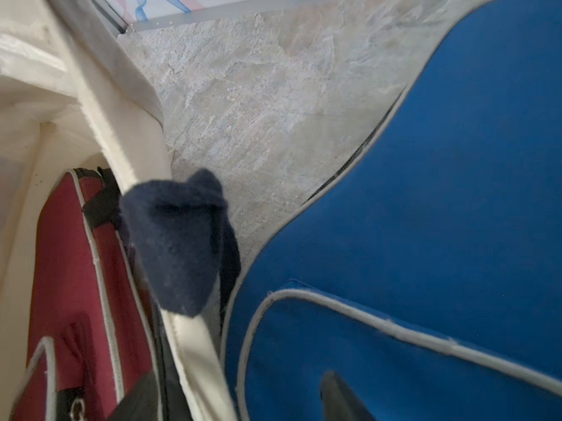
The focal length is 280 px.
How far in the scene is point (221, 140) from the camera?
0.251 metres

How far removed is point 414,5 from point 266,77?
113 millimetres

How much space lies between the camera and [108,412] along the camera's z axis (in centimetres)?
12.9

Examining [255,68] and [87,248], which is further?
[255,68]

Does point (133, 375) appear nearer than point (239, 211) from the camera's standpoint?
Yes

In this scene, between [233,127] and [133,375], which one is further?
[233,127]

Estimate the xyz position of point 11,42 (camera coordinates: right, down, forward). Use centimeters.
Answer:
(-10.2, -6.0, 9.8)

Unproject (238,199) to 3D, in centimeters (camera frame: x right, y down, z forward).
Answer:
(-3.6, -0.7, 22.1)

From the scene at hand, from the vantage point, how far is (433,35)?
197 millimetres

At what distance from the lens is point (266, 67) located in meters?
0.257

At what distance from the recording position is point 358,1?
237mm

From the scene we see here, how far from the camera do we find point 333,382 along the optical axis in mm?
86

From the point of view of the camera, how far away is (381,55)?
0.688 ft

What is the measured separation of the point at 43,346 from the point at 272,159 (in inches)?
7.73

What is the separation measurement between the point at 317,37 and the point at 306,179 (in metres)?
0.118

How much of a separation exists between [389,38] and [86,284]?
25.3cm

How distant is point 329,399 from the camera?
0.087 metres
